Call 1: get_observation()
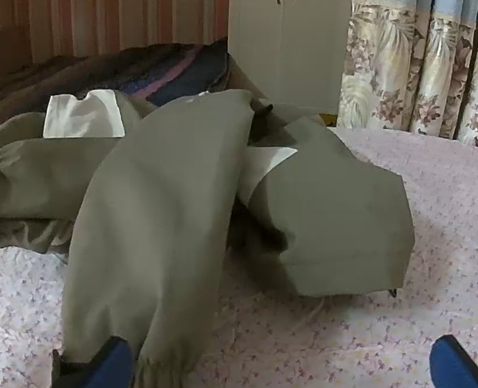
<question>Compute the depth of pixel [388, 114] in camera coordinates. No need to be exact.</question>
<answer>594 millimeters</answer>
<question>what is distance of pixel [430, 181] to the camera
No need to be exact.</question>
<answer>436 millimeters</answer>
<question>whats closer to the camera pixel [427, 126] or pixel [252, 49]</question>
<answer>Pixel [427, 126]</answer>
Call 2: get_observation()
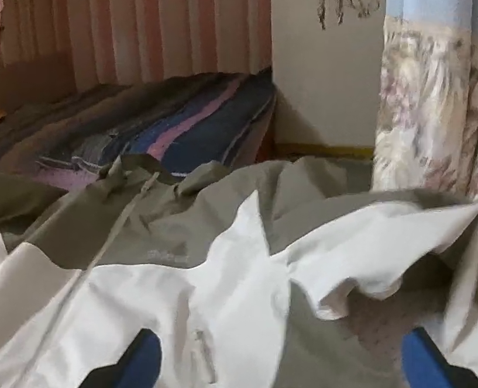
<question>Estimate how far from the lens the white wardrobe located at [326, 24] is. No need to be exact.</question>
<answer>2219 millimeters</answer>
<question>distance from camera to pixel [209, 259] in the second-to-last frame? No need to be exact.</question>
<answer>188 millimeters</answer>
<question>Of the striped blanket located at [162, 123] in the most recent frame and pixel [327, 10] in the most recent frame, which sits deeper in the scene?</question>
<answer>Pixel [327, 10] in the most recent frame</answer>
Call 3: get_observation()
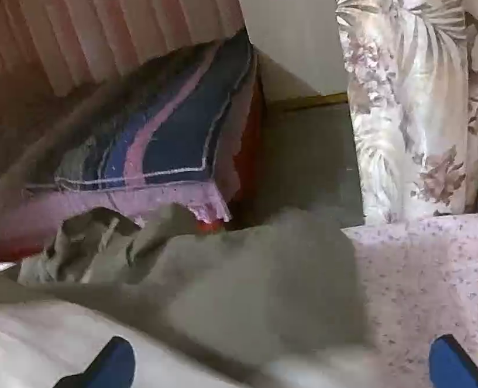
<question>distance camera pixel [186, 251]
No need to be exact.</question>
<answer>326 millimeters</answer>
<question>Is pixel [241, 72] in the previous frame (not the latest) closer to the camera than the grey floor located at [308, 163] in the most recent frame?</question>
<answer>Nope</answer>
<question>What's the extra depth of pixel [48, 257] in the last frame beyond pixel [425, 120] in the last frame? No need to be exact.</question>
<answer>125 millimeters</answer>
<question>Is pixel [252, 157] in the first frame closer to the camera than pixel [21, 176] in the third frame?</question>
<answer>Yep</answer>
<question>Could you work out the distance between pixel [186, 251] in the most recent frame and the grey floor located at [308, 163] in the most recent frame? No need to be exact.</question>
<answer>1610 millimeters</answer>
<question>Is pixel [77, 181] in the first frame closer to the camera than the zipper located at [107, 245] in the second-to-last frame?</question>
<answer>Yep</answer>
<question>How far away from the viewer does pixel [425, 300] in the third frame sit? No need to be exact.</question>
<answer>245 millimeters</answer>
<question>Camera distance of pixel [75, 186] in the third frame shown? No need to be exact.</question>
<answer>1326 millimeters</answer>
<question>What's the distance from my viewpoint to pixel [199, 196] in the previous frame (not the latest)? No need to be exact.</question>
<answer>381 millimeters</answer>
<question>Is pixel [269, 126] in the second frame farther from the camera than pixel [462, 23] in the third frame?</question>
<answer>Yep</answer>
